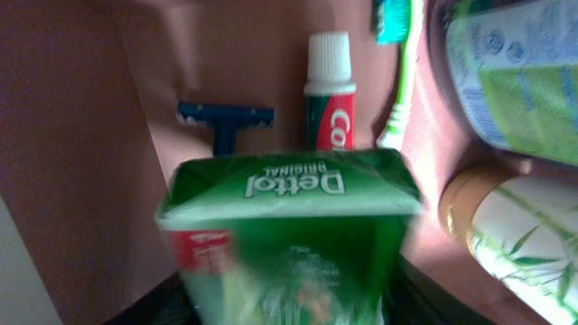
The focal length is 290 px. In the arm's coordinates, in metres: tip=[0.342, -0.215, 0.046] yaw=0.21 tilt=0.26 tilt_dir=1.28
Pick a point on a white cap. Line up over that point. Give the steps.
White cap: pixel (330, 59)
Spot straight below the gripper: (287, 266)
Gap right in the image ≈ 0.023 m
Gap up in the image ≈ 0.070 m
Image right, in the arm's axes = (cos(yaw), sin(yaw)) = (cos(0.21), sin(0.21)) = (0.978, 0.208)
Image up, in the arm's axes = (-sin(yaw), cos(yaw)) = (-0.208, 0.978)
Move = gap right · image right + gap up · image up = 0.023 · (0.978, 0.208) + 0.070 · (-0.208, 0.978) = (0.008, 0.073) m
New position = tip + move = (0.342, -0.215) + (0.008, 0.073) = (0.350, -0.142) m
Distance to move = √(0.008² + 0.073²) = 0.073 m
Already lined up (within 0.02 m)? 0.073 ≥ 0.02, so no
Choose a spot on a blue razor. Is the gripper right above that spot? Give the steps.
Blue razor: pixel (228, 117)
Spot straight below the gripper: (287, 266)
Gap right in the image ≈ -0.020 m
Gap up in the image ≈ 0.045 m
Image right, in the arm's axes = (cos(yaw), sin(yaw)) = (cos(0.21), sin(0.21)) = (0.978, 0.208)
Image up, in the arm's axes = (-sin(yaw), cos(yaw)) = (-0.208, 0.978)
Move = gap right · image right + gap up · image up = -0.020 · (0.978, 0.208) + 0.045 · (-0.208, 0.978) = (-0.029, 0.040) m
New position = tip + move = (0.342, -0.215) + (-0.029, 0.040) = (0.313, -0.175) m
Distance to move = √((-0.029)² + 0.040²) = 0.049 m
Lined up (within 0.02 m)? 0.049 ≥ 0.02, so no
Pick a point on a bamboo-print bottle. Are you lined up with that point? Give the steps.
Bamboo-print bottle: pixel (508, 213)
Spot straight below the gripper: (287, 266)
Gap right in the image ≈ 0.093 m
Gap up in the image ≈ 0.009 m
Image right, in the arm's axes = (cos(yaw), sin(yaw)) = (cos(0.21), sin(0.21)) = (0.978, 0.208)
Image up, in the arm's axes = (-sin(yaw), cos(yaw)) = (-0.208, 0.978)
Move = gap right · image right + gap up · image up = 0.093 · (0.978, 0.208) + 0.009 · (-0.208, 0.978) = (0.089, 0.028) m
New position = tip + move = (0.342, -0.215) + (0.089, 0.028) = (0.431, -0.187) m
Distance to move = √(0.089² + 0.028²) = 0.093 m
Lined up (within 0.02 m)? 0.093 ≥ 0.02, so no
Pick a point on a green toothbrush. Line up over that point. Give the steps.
Green toothbrush: pixel (398, 27)
Spot straight below the gripper: (287, 266)
Gap right in the image ≈ 0.054 m
Gap up in the image ≈ 0.084 m
Image right, in the arm's axes = (cos(yaw), sin(yaw)) = (cos(0.21), sin(0.21)) = (0.978, 0.208)
Image up, in the arm's axes = (-sin(yaw), cos(yaw)) = (-0.208, 0.978)
Move = gap right · image right + gap up · image up = 0.054 · (0.978, 0.208) + 0.084 · (-0.208, 0.978) = (0.035, 0.093) m
New position = tip + move = (0.342, -0.215) + (0.035, 0.093) = (0.377, -0.122) m
Distance to move = √(0.035² + 0.093²) = 0.099 m
Already lined up (within 0.02 m)? 0.099 ≥ 0.02, so no
